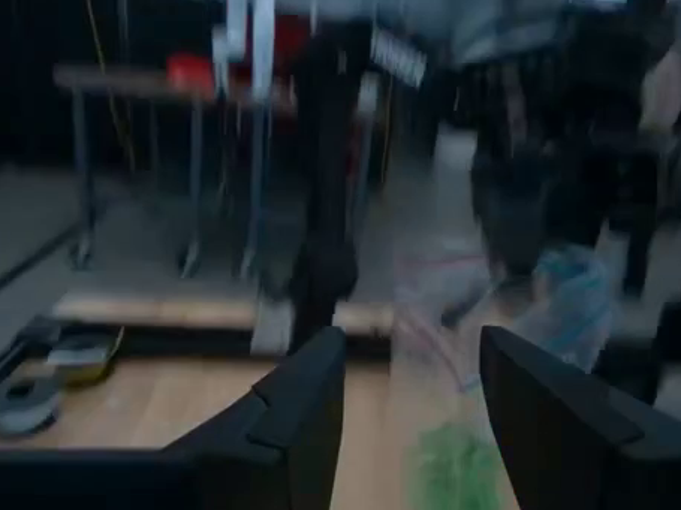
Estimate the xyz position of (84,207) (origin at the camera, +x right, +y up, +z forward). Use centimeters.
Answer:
(-138.1, 25.8, 271.6)

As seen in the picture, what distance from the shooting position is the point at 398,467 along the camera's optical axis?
0.51 meters

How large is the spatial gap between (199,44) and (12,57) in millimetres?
1416

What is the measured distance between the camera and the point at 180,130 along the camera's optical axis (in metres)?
3.60

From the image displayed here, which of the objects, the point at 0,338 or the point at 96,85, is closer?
the point at 0,338

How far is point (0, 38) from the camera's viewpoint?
3897mm

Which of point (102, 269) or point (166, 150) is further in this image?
point (166, 150)

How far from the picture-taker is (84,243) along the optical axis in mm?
2759

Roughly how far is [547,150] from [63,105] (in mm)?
4630

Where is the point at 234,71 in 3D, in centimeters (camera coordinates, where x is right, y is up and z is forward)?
(-59.4, 103.7, 279.1)

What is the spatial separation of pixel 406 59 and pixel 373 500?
42.5cm

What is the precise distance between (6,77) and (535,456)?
16.138 ft

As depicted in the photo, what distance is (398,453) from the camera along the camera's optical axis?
1.726 feet

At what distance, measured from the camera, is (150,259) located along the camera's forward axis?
2875 mm

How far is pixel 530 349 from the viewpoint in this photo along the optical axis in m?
0.09

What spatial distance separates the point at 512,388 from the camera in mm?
85

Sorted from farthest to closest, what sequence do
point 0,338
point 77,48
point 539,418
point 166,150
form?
point 77,48 → point 166,150 → point 0,338 → point 539,418

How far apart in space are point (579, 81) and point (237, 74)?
9.147 feet

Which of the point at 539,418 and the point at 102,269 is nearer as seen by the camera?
the point at 539,418

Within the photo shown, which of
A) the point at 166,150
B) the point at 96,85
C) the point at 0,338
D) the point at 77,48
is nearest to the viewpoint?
the point at 0,338

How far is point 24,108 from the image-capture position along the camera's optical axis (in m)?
4.06

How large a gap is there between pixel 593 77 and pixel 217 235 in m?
3.25

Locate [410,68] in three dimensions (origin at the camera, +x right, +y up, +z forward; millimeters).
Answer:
(67, 176, 454)
